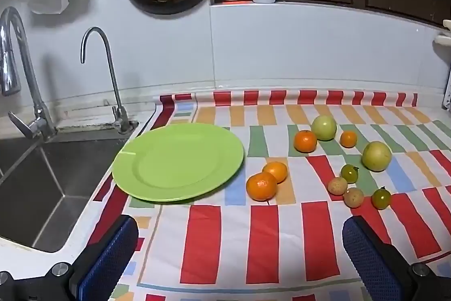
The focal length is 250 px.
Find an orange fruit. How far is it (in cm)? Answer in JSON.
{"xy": [262, 184], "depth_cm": 31.8}
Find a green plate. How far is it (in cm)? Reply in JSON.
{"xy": [174, 162], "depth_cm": 40.6}
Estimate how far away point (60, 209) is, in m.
0.587
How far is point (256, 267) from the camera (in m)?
0.244
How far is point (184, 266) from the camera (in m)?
0.246
